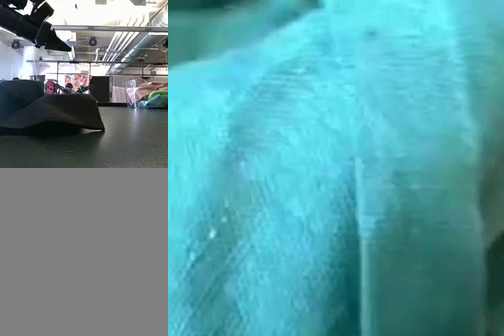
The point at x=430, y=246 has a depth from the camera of 6.7 cm.
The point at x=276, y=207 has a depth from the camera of 6.6 cm.
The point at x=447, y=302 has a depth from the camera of 6.9 cm.
